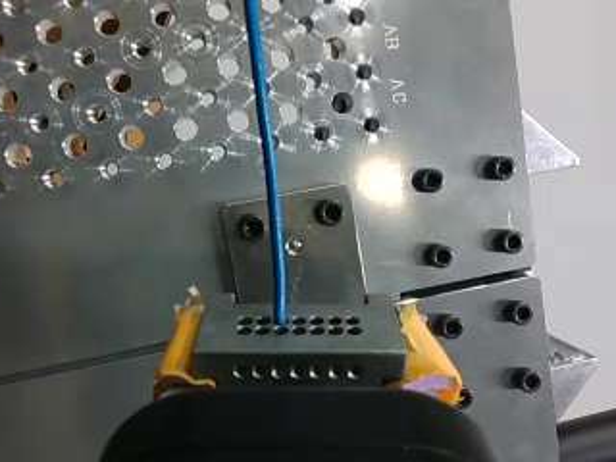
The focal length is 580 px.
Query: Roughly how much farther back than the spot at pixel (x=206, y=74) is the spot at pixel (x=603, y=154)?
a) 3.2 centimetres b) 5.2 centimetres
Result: b
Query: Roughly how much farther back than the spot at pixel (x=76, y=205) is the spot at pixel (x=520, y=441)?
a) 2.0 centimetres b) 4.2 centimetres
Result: b
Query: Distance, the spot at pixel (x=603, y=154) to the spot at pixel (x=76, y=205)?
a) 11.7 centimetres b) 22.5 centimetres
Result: b
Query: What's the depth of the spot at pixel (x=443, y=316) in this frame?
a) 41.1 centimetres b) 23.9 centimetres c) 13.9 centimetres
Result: b
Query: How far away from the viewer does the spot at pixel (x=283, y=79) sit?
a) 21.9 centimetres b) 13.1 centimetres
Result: a
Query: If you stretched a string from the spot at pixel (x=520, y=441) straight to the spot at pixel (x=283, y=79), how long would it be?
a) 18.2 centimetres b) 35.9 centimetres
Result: a
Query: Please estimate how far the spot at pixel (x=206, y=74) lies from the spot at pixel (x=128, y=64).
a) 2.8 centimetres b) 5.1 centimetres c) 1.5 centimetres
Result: a
